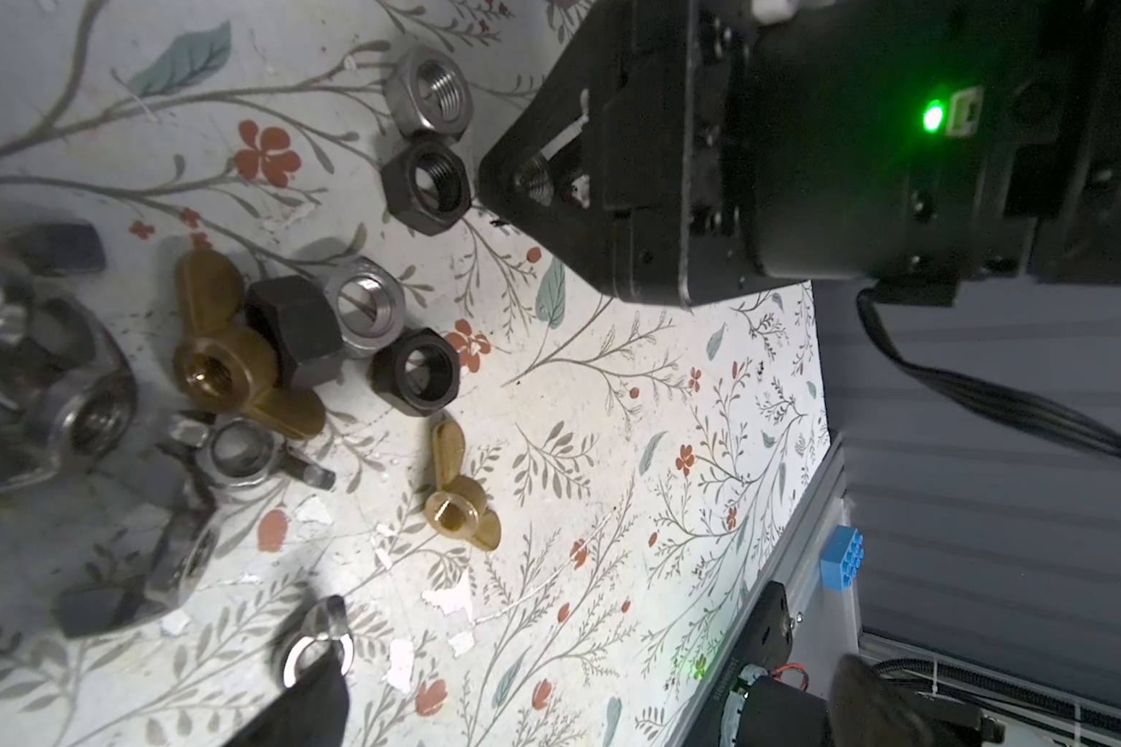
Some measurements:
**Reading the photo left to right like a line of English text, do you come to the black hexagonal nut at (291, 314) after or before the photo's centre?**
before

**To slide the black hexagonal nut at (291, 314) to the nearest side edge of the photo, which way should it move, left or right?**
left

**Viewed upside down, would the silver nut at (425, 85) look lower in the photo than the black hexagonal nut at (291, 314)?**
yes

